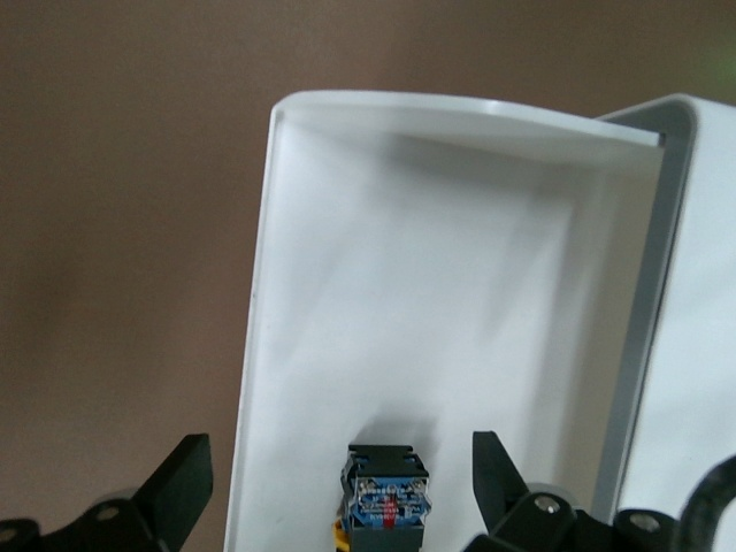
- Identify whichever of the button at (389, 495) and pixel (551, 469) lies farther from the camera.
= pixel (551, 469)
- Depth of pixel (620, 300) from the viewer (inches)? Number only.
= 9.0
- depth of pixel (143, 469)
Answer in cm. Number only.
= 41.2
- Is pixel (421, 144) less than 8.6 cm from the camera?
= Nope
